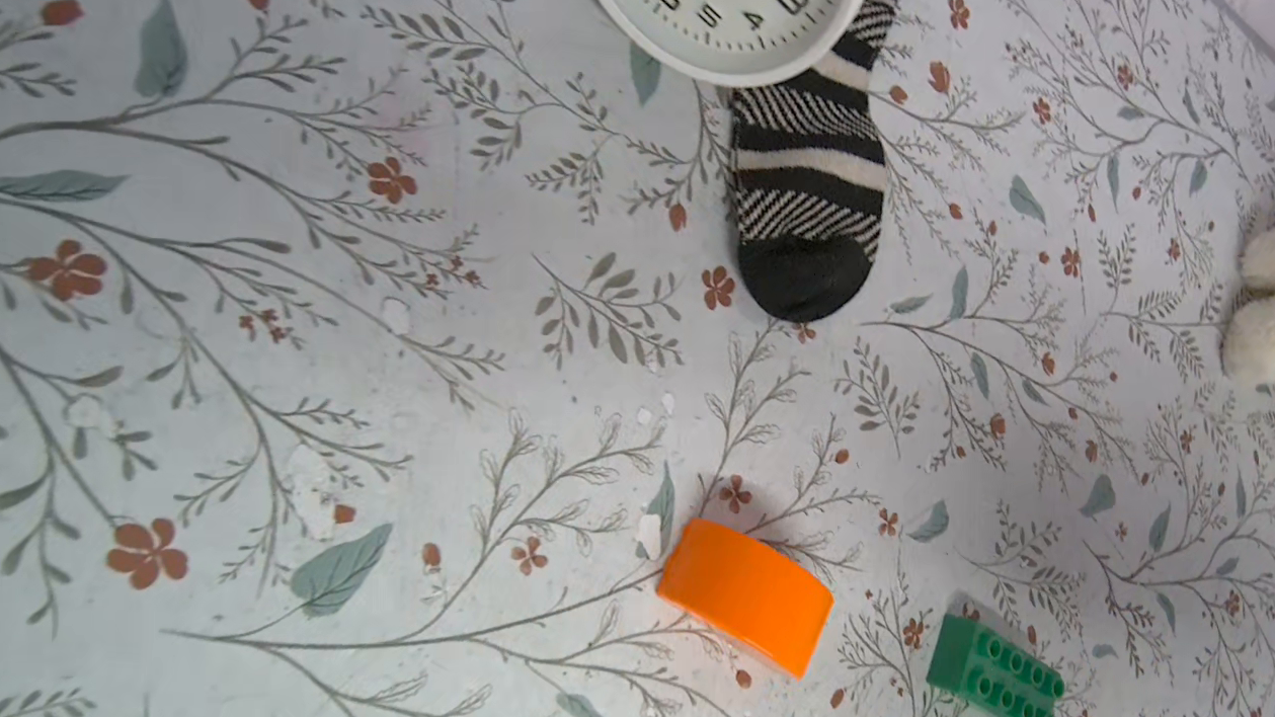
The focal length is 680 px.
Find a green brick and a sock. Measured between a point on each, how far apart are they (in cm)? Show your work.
Green brick: at (977, 667), depth: about 30.0 cm
Sock: at (808, 157), depth: about 28.5 cm
Gap across the image: about 22.1 cm
Depth gap = 30.0 - 28.5 = 1.5 cm
Total distance = sqrt(gap across the image^2 + depth gap^2) = sqrt(22.1^2 + 1.5^2) = 22.2 cm
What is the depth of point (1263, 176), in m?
0.47
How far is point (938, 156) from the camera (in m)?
0.34
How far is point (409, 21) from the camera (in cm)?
22.9
